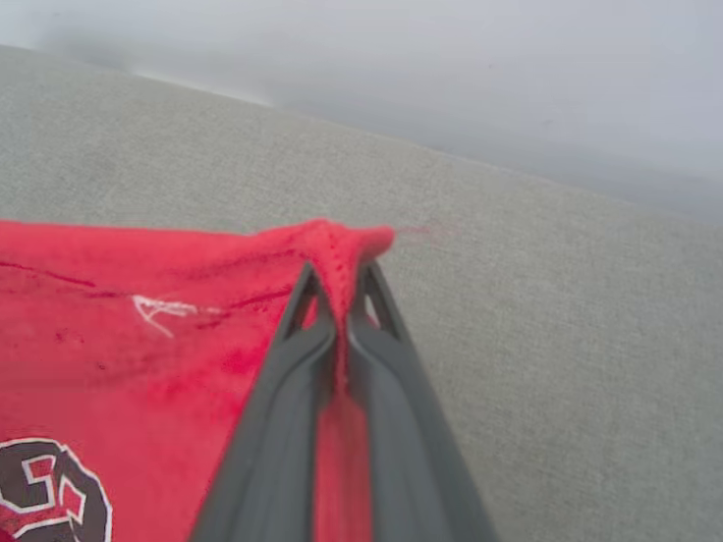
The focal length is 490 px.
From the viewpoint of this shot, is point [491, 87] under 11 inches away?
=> No
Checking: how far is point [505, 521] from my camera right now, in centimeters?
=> 27.8 centimeters
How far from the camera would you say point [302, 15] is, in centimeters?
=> 53.5 centimeters
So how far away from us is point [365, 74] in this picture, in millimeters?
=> 576 millimeters
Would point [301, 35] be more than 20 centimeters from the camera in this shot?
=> Yes
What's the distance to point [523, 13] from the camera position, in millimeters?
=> 451 millimeters
